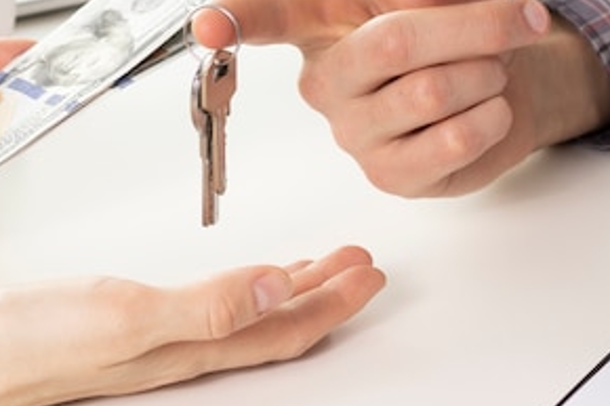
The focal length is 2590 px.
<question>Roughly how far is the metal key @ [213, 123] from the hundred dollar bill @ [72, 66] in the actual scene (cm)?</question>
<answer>About 9.6cm.</answer>
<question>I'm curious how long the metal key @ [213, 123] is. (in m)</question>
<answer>About 0.057m.</answer>
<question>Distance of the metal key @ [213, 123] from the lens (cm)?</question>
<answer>About 84.4cm.</answer>
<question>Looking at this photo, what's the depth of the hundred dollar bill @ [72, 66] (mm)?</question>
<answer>About 923mm.</answer>
